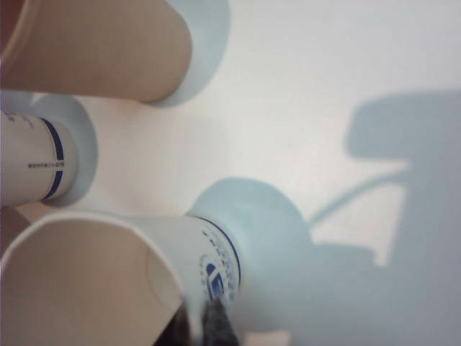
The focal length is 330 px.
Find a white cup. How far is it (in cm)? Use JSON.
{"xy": [39, 149], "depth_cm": 19.9}
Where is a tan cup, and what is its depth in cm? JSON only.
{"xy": [112, 48], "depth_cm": 12.0}
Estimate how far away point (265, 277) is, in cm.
16.4
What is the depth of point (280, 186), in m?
0.159
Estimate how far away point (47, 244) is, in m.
0.109
